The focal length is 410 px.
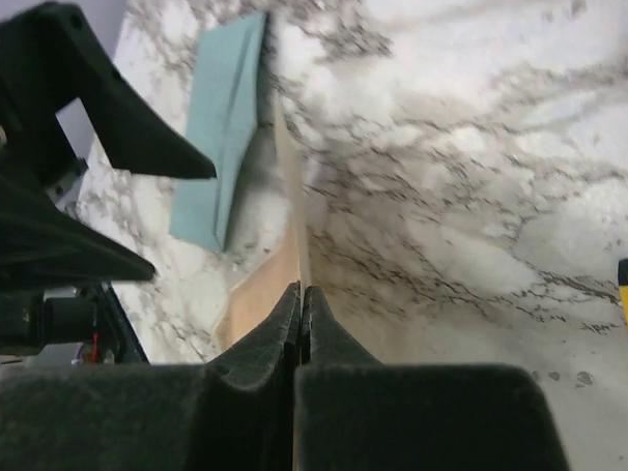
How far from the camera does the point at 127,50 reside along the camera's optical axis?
60.9cm

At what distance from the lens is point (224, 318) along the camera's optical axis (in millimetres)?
361

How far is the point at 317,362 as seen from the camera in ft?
0.256

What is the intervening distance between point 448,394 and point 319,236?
0.257 metres

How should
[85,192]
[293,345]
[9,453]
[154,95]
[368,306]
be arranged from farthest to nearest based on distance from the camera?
[85,192], [154,95], [368,306], [293,345], [9,453]

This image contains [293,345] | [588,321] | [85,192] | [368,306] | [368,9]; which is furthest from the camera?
[85,192]

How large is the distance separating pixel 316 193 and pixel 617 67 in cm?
18.3

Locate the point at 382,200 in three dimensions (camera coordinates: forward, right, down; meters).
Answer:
(0.252, 0.043, -0.022)

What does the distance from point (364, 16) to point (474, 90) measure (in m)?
0.109

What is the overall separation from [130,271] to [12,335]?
0.389 m

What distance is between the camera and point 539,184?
0.188m

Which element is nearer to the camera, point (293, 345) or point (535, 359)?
point (293, 345)

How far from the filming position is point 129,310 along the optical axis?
51.6cm

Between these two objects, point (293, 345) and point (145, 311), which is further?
point (145, 311)

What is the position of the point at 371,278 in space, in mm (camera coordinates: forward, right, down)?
(252, 36, 27)

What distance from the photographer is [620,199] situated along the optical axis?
16.5 centimetres

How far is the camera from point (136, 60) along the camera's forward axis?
1.904ft

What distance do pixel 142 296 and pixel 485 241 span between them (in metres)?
0.417

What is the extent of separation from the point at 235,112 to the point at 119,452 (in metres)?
0.379

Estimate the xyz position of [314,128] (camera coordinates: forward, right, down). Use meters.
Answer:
(0.302, 0.000, -0.079)

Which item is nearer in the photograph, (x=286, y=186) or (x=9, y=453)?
(x=9, y=453)

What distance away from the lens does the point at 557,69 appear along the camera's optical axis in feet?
0.615

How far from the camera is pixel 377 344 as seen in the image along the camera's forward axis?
24.4 cm
